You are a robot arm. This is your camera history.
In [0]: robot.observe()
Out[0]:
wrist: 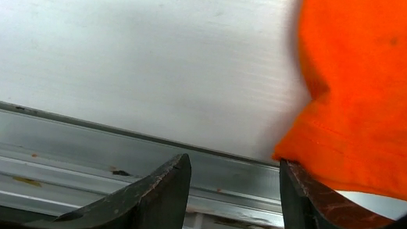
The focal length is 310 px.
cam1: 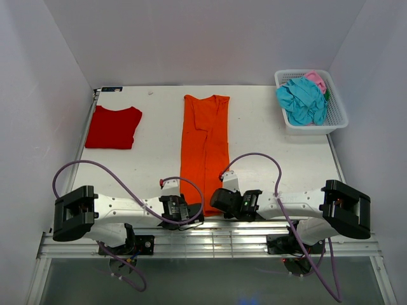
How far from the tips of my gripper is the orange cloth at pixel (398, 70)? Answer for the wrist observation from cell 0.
89 mm

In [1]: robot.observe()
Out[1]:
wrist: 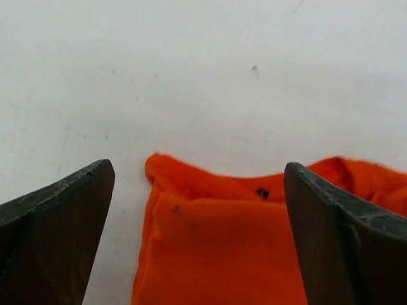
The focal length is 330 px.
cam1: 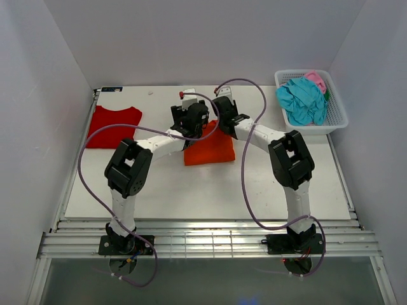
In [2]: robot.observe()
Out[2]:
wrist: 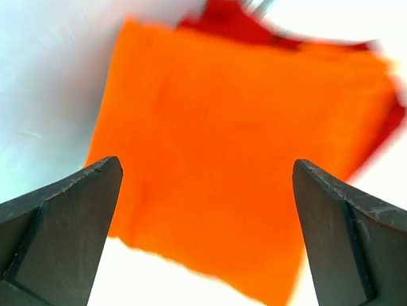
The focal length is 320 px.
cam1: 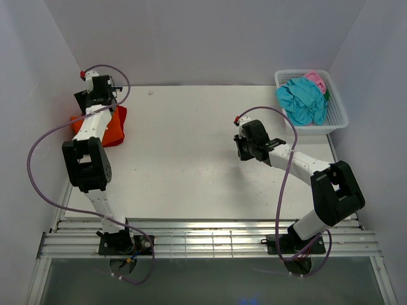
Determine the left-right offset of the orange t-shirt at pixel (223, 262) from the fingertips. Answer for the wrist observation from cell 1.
right 15 mm

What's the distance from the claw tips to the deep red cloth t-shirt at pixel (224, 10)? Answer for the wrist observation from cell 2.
221 mm

